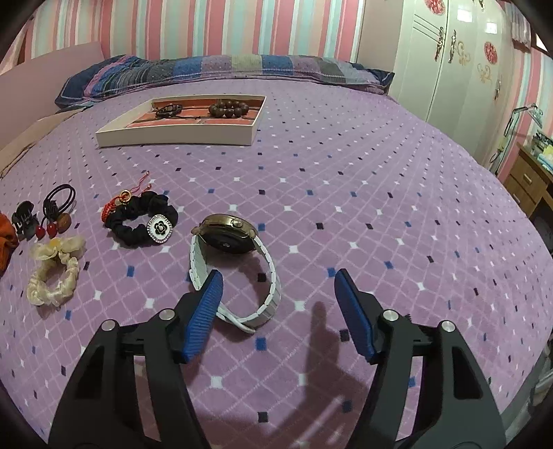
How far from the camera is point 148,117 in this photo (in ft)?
1.39

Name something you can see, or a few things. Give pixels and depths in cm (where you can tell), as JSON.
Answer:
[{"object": "flower charm", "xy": [159, 228], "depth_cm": 16.4}, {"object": "white tray", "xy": [180, 136], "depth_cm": 30.6}, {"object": "cream scrunchie", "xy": [54, 276]}, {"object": "wooden desk", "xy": [529, 176]}, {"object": "white wardrobe", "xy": [460, 69]}, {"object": "dark cord bracelet", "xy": [168, 111]}]

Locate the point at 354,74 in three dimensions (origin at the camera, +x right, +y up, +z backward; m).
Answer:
(0.491, 0.907, -1.044)

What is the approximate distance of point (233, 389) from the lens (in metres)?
0.10

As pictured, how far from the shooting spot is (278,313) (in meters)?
0.13

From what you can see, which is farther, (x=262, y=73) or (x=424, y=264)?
(x=262, y=73)

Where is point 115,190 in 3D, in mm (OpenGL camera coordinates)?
(-200, 37, -211)

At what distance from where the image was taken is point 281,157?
11.60 inches

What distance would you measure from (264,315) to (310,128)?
0.38 m

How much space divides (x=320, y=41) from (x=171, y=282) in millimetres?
1930

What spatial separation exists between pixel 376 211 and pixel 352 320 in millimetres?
165

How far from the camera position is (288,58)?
3.138 ft

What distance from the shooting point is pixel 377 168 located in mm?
299

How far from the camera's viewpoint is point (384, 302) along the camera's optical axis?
0.447ft

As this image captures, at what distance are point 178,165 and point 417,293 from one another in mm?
306

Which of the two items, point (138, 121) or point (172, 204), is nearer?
point (172, 204)

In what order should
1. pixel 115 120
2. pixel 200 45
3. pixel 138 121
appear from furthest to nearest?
pixel 200 45
pixel 138 121
pixel 115 120

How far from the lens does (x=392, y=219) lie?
0.21m
